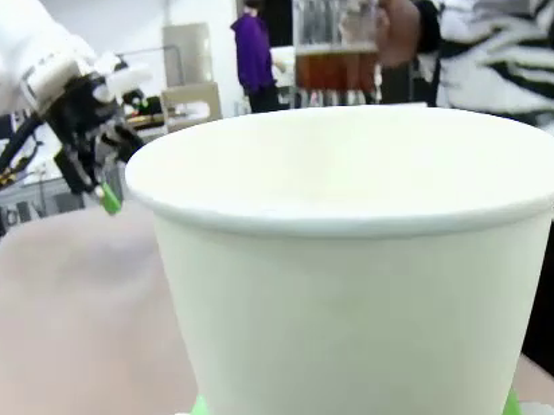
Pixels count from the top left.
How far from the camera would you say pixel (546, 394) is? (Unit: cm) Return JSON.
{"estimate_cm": 31.0}
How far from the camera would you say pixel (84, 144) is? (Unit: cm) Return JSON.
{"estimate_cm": 58.3}
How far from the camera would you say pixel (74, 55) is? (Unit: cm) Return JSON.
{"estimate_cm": 56.1}
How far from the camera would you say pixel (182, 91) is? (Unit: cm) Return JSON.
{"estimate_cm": 69.9}
